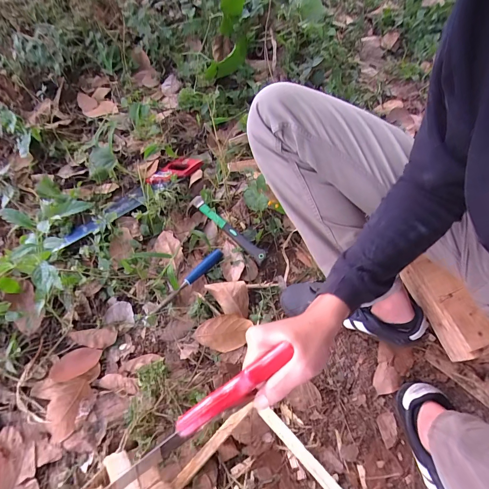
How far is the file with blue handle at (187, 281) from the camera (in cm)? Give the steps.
Endpoints: (145, 318), (222, 254)
Actual size ≈ 22.6 cm
Apparent size = √((222 - 145)² + (318 - 254)²) = 100 px
Focal length ≈ 310 px
Depth = focal length × actual size / apparent size = 310 × 22.6 / 100 = 70.1 cm
